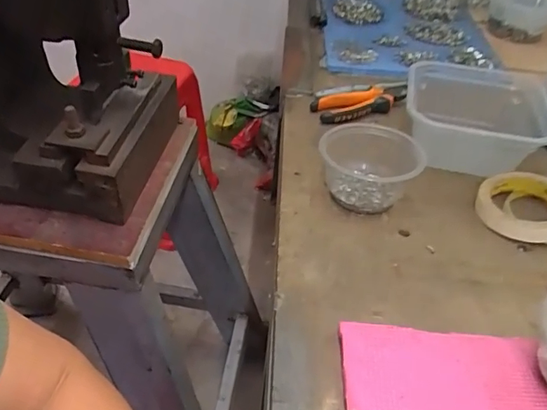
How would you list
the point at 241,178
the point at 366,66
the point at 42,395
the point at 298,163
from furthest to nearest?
the point at 241,178
the point at 366,66
the point at 298,163
the point at 42,395

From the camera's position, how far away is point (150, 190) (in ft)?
2.00

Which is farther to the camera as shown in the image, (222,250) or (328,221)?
(222,250)

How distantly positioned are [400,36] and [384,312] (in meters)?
0.60

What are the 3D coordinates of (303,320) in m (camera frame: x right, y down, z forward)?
(0.027, 0.108, 0.441)

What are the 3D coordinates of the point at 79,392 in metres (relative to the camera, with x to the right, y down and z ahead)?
(-0.140, 0.136, 0.333)

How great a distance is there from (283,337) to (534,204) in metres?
0.36

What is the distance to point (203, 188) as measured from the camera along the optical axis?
819 millimetres

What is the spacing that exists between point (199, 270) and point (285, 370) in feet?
1.75

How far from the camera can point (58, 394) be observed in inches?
12.50

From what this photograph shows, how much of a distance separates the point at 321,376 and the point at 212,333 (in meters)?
0.82

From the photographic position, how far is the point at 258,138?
1.69 metres

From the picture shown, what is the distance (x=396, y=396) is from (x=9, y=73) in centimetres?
52.1

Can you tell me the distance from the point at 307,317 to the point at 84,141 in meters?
0.31

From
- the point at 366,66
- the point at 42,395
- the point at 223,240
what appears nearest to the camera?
the point at 42,395

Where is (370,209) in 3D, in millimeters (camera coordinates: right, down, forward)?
(110, 5, 545)

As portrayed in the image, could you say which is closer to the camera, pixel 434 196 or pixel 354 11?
pixel 434 196

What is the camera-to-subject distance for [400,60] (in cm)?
82.7

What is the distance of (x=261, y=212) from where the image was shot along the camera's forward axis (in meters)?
1.54

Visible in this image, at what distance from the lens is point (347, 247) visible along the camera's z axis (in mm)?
511

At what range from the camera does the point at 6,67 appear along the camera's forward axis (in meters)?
0.52

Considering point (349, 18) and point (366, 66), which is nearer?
point (366, 66)

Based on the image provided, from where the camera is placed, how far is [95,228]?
0.56 metres
